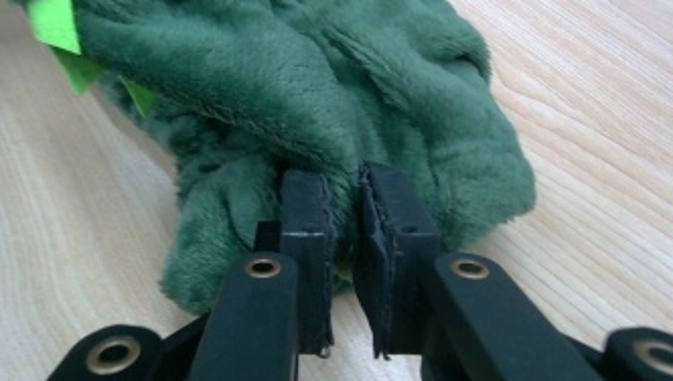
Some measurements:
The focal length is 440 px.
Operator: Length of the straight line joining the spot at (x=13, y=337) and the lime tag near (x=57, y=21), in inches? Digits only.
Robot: 3.7
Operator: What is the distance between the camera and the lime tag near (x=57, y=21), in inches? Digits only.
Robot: 3.6
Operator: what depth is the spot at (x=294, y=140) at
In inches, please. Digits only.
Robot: 3.8
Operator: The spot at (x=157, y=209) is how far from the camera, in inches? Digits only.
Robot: 6.0
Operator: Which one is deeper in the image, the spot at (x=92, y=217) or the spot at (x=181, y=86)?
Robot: spot at (x=92, y=217)
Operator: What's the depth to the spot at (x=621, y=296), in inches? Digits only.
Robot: 6.1
